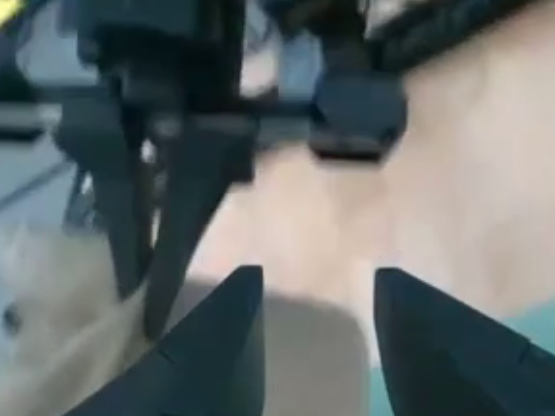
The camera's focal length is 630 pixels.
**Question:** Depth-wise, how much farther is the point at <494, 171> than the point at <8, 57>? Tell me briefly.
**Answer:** It's 22.0 cm farther away.

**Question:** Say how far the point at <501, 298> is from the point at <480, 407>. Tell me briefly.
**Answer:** It's about 34.8 cm.

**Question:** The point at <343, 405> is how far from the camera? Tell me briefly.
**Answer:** Approximately 21.6 cm.

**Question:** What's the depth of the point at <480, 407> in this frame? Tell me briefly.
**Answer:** Its depth is about 6.8 cm.

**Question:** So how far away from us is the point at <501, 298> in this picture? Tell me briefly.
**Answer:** Depth: 39.4 cm.

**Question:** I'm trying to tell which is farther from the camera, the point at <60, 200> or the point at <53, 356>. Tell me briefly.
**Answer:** I'd go with the point at <60, 200>.

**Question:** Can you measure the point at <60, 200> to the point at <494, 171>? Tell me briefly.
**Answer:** Somewhere around 260.9 cm.

